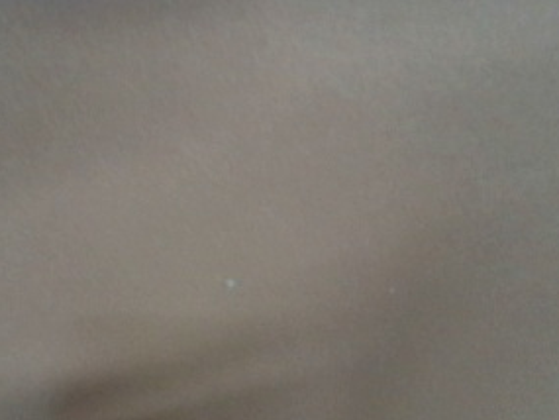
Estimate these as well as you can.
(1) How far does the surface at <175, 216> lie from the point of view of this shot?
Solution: 11.5 centimeters
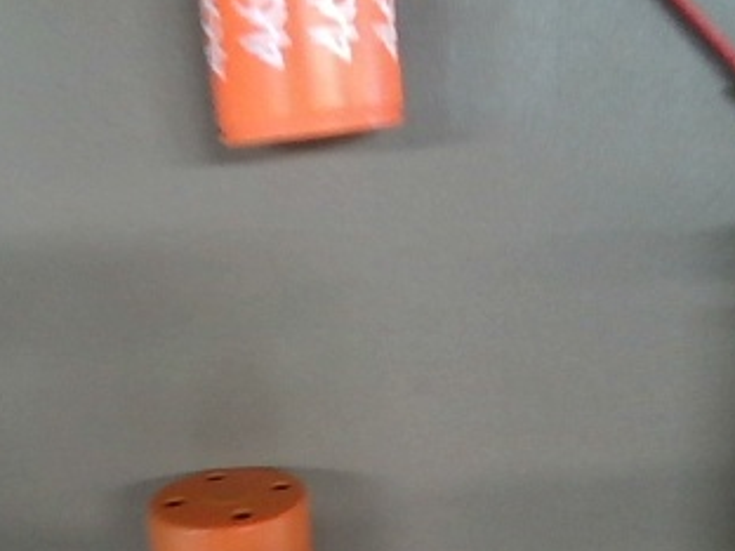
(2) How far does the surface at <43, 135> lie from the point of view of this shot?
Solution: 25.1 centimeters
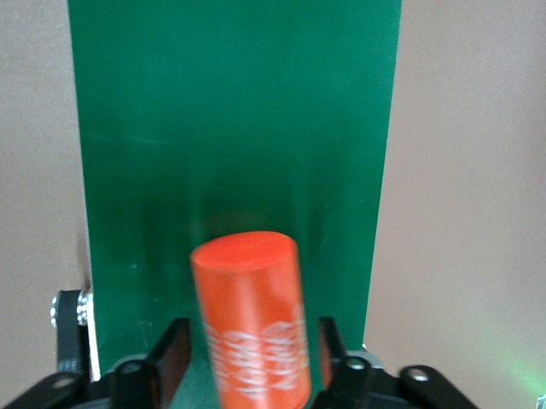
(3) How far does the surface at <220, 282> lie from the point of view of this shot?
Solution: 13.2 centimeters
